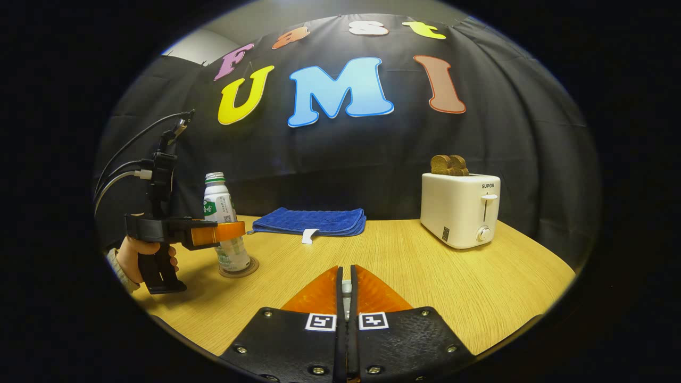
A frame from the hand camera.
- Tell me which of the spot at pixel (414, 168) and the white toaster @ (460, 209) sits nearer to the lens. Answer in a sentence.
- Between the spot at pixel (414, 168) and the white toaster @ (460, 209), the one that comes first in depth is the white toaster @ (460, 209).
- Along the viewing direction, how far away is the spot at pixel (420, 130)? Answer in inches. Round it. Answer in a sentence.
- The spot at pixel (420, 130) is at a depth of 18 inches.
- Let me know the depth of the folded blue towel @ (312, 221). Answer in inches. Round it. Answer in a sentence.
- The z-distance from the camera to the folded blue towel @ (312, 221) is 19 inches.
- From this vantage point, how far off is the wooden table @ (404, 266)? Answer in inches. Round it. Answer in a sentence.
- Measured from the camera, the wooden table @ (404, 266) is 10 inches away.
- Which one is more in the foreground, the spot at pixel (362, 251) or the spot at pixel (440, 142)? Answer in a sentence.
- Of the spot at pixel (362, 251) and the spot at pixel (440, 142), the one in front from the camera's view is the spot at pixel (362, 251).
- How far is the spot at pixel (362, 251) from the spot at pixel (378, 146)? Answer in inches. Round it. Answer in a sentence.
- The Euclidean distance from the spot at pixel (362, 251) to the spot at pixel (378, 146) measures 14 inches.
